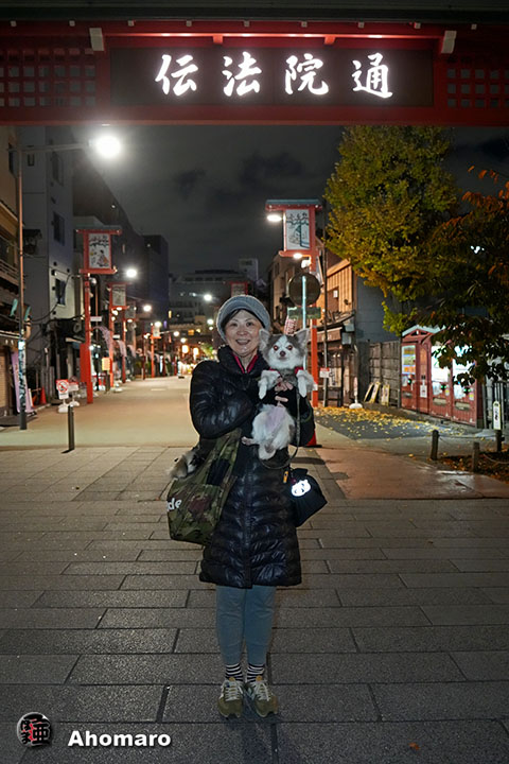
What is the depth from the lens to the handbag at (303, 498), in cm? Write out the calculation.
Edge pixels: (290, 467), (302, 525)
Real size across the line of sight: about 24.1 cm
Apparent size = sqrt((302 - 290)^2 + (525 - 467)^2) = 59 px
Focal length: about 640 px
Distance = focal length * real size / apparent size = 640 * 24.1 / 59 = 261.4 cm
